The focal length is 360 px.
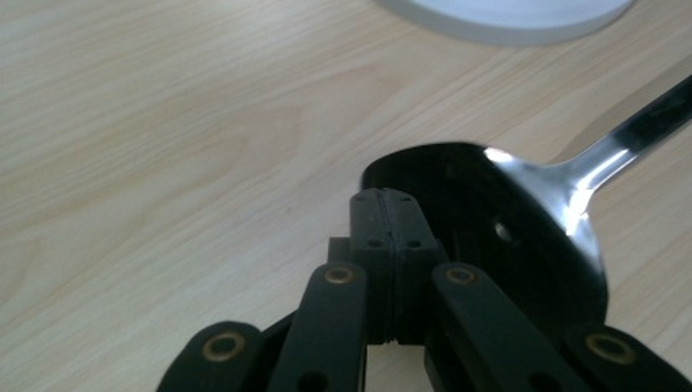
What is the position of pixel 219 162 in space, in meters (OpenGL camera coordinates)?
(-0.059, 0.016, -0.165)

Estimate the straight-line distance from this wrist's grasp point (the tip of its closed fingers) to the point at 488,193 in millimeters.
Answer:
62

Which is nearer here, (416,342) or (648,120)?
(416,342)

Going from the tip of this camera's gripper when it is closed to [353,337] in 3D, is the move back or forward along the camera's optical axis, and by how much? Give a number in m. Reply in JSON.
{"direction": "back", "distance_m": 0.058}

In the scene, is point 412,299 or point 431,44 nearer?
point 412,299

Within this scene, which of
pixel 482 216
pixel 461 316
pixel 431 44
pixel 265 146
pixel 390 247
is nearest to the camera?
pixel 461 316

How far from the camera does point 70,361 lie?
133 mm

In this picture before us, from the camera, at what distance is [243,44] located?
190 millimetres

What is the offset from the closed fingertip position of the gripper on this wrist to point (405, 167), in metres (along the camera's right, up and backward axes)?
(0.017, 0.021, -0.048)

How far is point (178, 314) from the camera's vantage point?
0.14 m

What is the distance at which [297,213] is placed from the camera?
157 mm

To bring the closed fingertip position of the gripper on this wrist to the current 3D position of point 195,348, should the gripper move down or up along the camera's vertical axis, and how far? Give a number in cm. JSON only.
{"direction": "down", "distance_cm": 1.7}

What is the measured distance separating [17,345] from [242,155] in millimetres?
113

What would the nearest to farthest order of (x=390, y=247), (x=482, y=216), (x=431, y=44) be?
(x=390, y=247) → (x=482, y=216) → (x=431, y=44)

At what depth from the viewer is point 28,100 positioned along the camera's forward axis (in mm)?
174

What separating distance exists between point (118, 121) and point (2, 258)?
0.244 ft

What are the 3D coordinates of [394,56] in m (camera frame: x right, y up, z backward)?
(0.026, 0.075, -0.190)

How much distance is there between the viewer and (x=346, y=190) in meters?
0.16

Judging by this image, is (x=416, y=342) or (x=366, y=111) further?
(x=366, y=111)

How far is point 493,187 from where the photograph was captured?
150 millimetres

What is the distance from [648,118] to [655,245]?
63mm

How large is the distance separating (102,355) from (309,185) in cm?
10.5

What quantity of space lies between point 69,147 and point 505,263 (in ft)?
0.65

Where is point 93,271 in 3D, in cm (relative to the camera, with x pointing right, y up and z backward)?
(-10.5, -3.1, -14.6)

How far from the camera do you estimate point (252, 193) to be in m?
0.16

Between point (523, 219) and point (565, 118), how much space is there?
0.241 feet

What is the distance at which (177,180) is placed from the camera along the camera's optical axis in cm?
16.1
